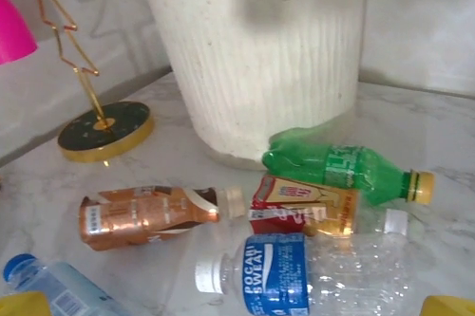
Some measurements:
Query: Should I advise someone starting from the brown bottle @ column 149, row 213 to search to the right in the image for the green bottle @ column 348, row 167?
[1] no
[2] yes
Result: [2]
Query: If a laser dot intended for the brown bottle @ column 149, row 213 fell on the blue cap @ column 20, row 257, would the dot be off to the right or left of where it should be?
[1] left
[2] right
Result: [1]
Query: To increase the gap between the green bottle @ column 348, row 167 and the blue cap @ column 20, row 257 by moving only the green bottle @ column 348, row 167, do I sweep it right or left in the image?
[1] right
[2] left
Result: [1]
